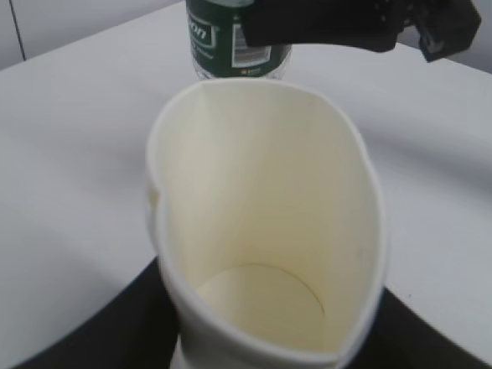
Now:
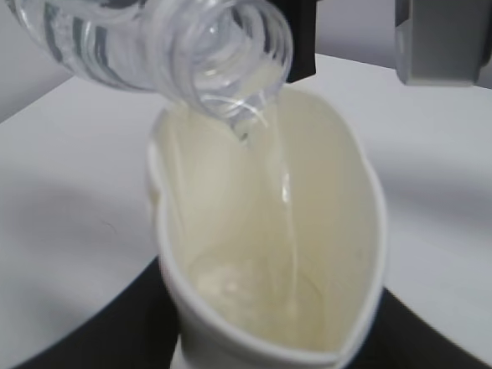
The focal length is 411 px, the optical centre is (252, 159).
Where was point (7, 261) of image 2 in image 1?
[63, 153]
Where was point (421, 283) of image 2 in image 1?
[451, 241]
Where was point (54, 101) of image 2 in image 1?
[118, 36]
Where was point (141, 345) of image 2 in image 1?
on the gripper
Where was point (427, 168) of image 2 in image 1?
[471, 148]
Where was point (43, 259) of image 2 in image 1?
[95, 158]
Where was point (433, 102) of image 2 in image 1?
[485, 94]
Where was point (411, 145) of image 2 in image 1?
[457, 126]
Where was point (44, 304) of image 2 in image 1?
[92, 192]
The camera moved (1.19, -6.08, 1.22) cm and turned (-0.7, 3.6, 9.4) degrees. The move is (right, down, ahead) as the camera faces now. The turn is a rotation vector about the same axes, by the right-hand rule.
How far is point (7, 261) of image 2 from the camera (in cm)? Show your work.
Same point in image 1: (63, 153)
Lens distortion: small
With the camera's turn undone = (63, 153) rotated by (0.7, -3.6, -9.4) degrees = (32, 182)
Parallax in y = 182 - 261 = -79 px
Pixels from centre = 182 - 159 = 23 px
Depth = (focal length × move down - pixels from centre × move ahead) / parallax = (411 × (-6.08) - 23 × 1.22) / (-79) = (-2498.88 - 28.06) / (-79) = -2526.94 / (-79) = 32.0 cm
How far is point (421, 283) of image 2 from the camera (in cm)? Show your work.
Same point in image 1: (451, 241)
Lens distortion: small
With the camera's turn undone = (451, 241) rotated by (0.7, -3.6, -9.4) degrees = (430, 203)
Parallax in y = 203 - 283 = -80 px
Pixels from centre = 203 - 159 = 44 px
Depth = (focal length × move down - pixels from centre × move ahead) / parallax = (411 × (-6.08) - 44 × 1.22) / (-80) = (-2498.88 - 53.68) / (-80) = -2552.56 / (-80) = 31.9 cm
